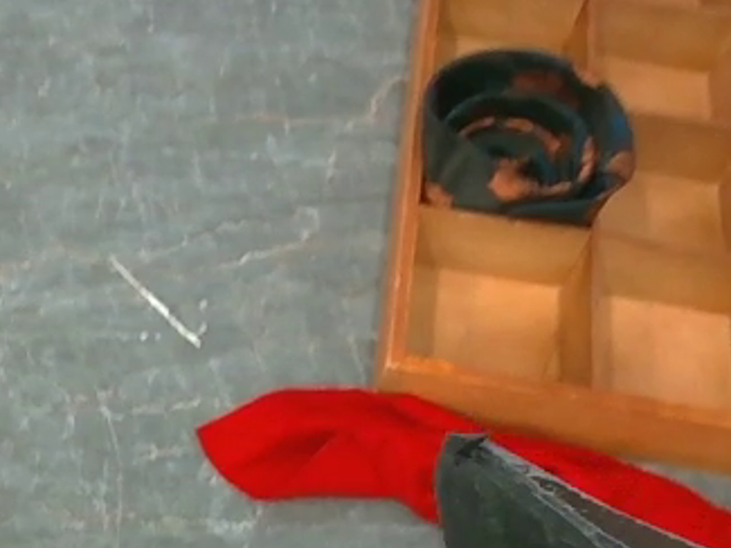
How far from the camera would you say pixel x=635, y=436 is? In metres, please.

Maybe 0.450 metres.

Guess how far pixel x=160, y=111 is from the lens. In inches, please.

About 21.7 inches from the camera.

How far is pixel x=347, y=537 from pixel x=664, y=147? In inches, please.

The distance is about 10.5 inches.

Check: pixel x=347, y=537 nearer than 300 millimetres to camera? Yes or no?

No

